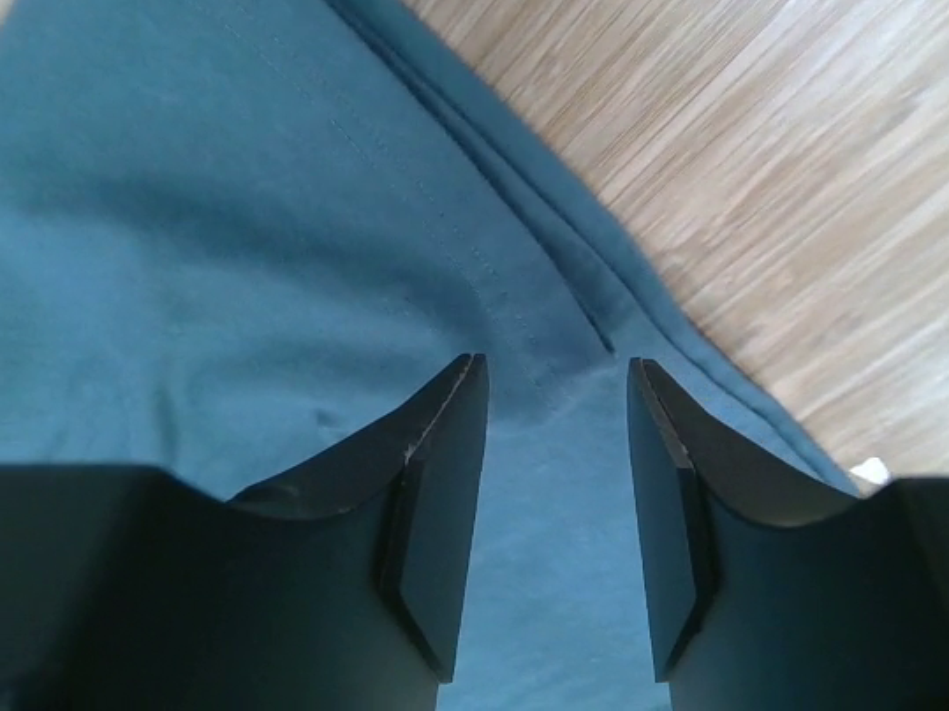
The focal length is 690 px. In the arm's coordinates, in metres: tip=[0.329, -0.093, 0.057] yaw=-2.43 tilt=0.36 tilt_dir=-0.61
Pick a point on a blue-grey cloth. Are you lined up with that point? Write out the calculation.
Blue-grey cloth: at (272, 208)
Going straight down, the gripper lands at: (571, 272)
Error right in the picture ≈ -0.080 m
Error up in the picture ≈ 0.017 m
Picture right, in the arm's axes = (cos(yaw), sin(yaw)) = (cos(-2.43), sin(-2.43)) = (-0.757, -0.653)
Picture up, in the arm's axes = (-sin(yaw), cos(yaw)) = (0.653, -0.757)
Move = error right · picture right + error up · picture up = -0.080 · (-0.757, -0.653) + 0.017 · (0.653, -0.757) = (0.072, 0.039) m
Target = tip + move = (0.329, -0.093) + (0.072, 0.039) = (0.401, -0.054) m
Distance to move = √(0.072² + 0.039²) = 0.082 m
Lined up (within 0.02 m)? 0.082 ≥ 0.02, so no
